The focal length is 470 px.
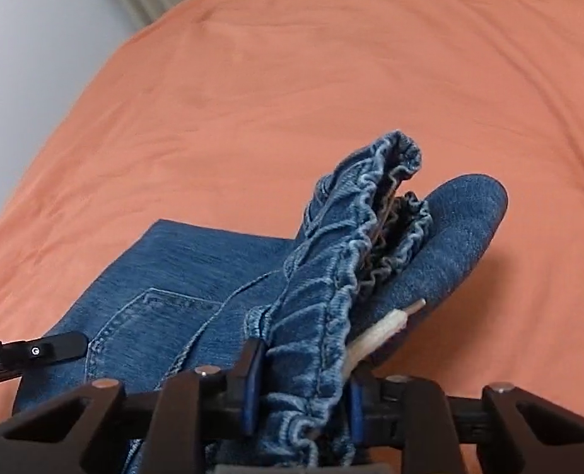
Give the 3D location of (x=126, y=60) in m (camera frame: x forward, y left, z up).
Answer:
(0.862, 0.339, 0.358)

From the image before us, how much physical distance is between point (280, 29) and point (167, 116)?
0.212 metres

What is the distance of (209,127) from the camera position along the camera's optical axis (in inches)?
21.83

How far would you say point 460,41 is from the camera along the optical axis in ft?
1.517

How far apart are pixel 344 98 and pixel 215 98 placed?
0.199m

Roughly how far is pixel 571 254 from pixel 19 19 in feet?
5.098

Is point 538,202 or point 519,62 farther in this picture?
point 519,62

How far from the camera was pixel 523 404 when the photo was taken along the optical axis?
0.079 metres

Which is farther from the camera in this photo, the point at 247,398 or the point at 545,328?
the point at 545,328

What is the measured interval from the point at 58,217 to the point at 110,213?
11.2 centimetres

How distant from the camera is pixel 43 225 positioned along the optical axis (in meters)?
0.579

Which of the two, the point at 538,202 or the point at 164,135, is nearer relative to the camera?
the point at 538,202

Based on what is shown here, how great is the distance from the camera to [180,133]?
57.6cm

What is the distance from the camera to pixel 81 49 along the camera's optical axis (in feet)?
4.565

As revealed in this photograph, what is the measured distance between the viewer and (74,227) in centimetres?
54.4

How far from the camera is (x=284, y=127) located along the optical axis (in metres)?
0.491

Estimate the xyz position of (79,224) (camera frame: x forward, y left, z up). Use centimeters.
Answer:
(54.3, 26.6, 1.7)

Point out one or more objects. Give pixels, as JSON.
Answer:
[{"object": "elastic waistband", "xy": [342, 257]}]
